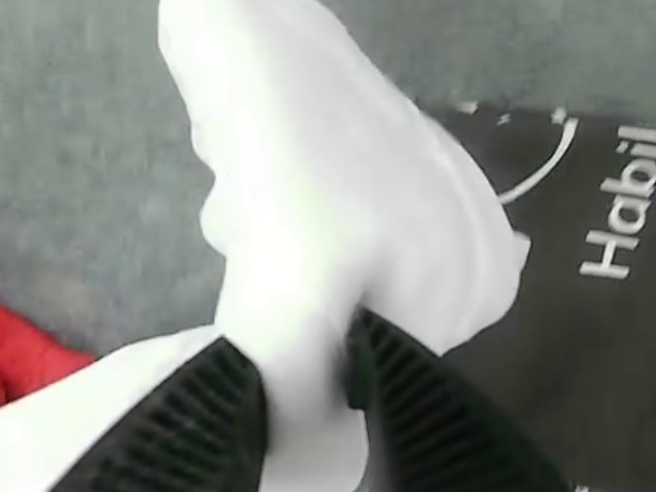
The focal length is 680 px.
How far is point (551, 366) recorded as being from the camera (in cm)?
26.1

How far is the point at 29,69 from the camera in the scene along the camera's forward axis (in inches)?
10.96

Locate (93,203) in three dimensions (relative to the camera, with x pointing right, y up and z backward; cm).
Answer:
(-9.4, 1.7, -28.0)

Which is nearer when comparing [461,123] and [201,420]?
[201,420]

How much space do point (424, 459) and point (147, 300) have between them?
20.8 cm

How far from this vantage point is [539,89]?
276 mm

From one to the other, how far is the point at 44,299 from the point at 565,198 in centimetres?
21.1

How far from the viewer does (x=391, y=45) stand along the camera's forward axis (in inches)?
10.85

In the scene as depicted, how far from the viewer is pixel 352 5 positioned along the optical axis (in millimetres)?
275

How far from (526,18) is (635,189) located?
8.2 centimetres

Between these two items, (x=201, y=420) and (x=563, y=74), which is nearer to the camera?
(x=201, y=420)

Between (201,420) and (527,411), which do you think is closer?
(201,420)

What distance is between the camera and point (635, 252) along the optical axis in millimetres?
260

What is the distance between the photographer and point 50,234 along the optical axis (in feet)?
0.923

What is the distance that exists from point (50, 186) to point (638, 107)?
24.2 centimetres

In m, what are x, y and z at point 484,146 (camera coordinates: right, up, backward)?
(0.060, 0.038, -0.259)

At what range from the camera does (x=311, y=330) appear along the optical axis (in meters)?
0.128
